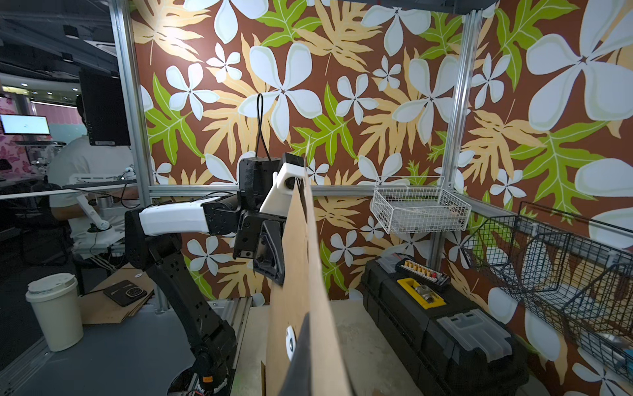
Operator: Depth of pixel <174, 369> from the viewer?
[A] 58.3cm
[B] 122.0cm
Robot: A
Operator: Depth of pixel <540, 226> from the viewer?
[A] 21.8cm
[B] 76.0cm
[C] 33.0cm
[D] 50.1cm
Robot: D
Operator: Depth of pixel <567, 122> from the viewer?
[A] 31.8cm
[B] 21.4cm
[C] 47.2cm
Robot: C
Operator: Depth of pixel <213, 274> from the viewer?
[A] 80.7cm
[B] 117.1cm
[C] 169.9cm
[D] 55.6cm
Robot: A
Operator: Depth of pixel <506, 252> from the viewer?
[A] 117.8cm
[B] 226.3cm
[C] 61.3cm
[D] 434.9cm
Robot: C
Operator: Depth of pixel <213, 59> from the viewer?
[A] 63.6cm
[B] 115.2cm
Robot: A
